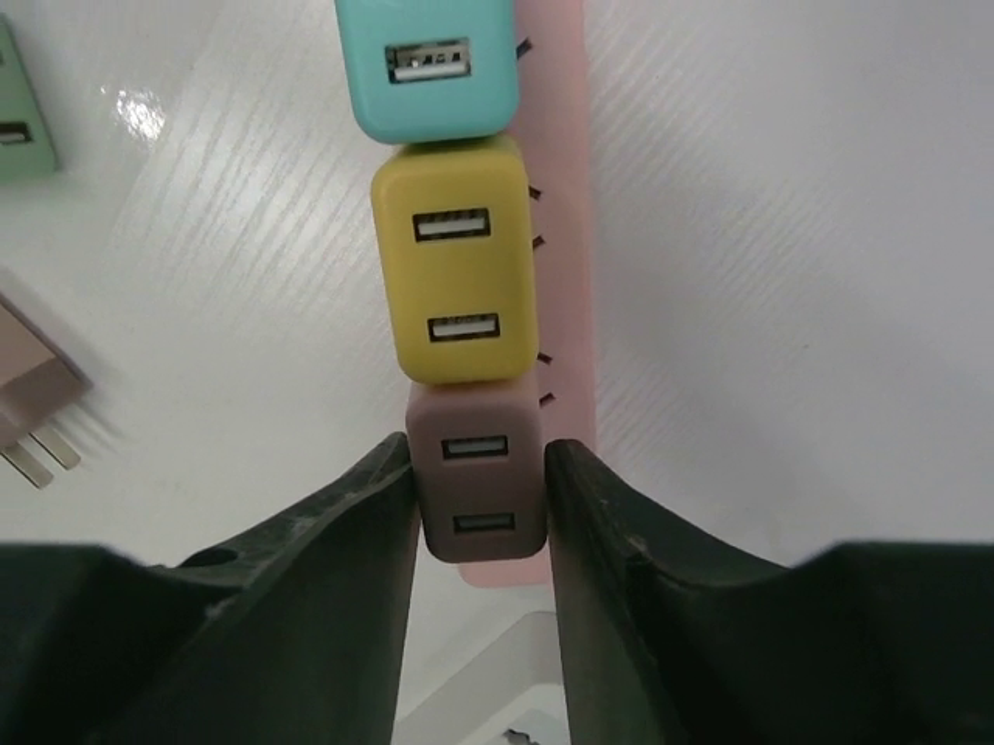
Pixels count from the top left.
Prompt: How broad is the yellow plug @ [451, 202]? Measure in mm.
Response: 25 mm

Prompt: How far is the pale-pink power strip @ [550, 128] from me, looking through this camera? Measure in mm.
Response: 134 mm

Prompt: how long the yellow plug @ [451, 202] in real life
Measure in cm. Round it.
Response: 4 cm

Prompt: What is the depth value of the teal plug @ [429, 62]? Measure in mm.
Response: 89 mm

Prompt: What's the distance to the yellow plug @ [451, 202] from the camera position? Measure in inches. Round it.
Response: 4 in

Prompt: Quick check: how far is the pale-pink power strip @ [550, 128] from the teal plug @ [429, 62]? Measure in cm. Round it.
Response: 5 cm

